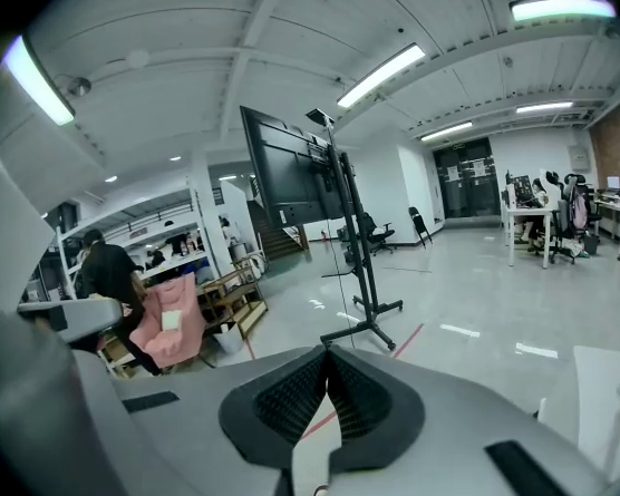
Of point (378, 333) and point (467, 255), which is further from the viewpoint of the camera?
point (467, 255)

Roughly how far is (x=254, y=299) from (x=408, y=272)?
2426 millimetres

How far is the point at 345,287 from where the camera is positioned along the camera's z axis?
8.023 feet

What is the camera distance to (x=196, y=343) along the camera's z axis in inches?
48.64

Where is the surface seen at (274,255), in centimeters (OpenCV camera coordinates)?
(-110.1, 24.0, 526.0)

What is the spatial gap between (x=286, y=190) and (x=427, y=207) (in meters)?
4.625

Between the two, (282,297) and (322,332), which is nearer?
(322,332)

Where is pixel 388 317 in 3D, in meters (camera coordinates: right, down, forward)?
(0.745, 0.660, 1.422)

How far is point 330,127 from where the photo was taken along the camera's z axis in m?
1.154

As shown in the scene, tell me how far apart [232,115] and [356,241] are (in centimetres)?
260.4

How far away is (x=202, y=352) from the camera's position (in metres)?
1.576

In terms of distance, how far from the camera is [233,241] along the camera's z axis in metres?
4.809

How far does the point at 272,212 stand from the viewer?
0.782m

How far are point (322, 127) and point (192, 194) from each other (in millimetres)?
2697

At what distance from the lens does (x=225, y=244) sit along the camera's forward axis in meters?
2.433

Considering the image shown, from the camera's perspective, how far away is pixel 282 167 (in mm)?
862

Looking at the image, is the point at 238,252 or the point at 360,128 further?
the point at 238,252
